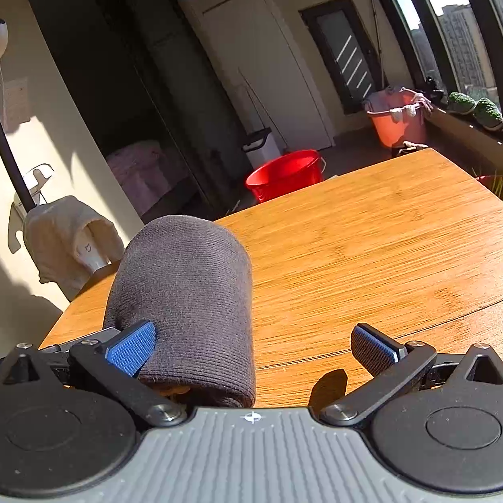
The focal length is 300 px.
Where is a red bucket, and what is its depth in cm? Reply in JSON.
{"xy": [304, 175], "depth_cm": 115.2}
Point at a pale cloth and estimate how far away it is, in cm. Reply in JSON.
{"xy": [54, 225], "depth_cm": 47.4}
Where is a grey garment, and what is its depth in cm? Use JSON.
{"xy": [204, 284], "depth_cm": 15.6}
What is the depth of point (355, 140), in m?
2.21
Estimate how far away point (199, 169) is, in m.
1.58
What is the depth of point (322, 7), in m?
1.76
